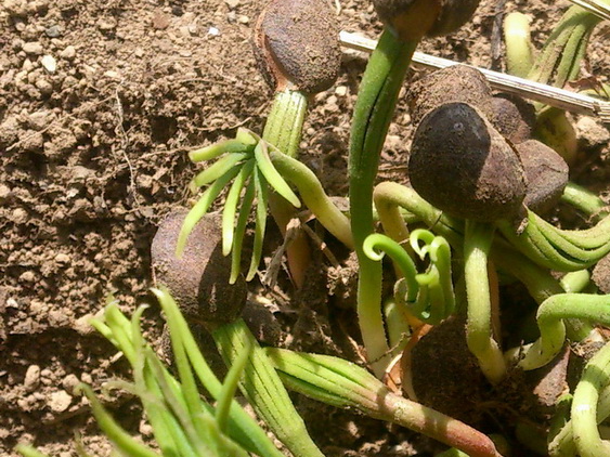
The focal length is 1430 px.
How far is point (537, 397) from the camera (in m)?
0.181
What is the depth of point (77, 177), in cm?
18.9
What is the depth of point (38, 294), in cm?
18.8
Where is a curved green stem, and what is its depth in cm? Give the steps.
Position in the image: (364, 179)
Edges: (374, 370), (387, 29)
Size in pixels = √((387 − 374)² + (370 − 29)²) = 341 px
Real size ≈ 3.6 cm
Depth = focal length × real size ÷ size in pixels = 1430 × 3.6 ÷ 341 = 15.1 cm
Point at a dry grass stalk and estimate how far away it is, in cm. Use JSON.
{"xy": [581, 100], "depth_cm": 18.2}
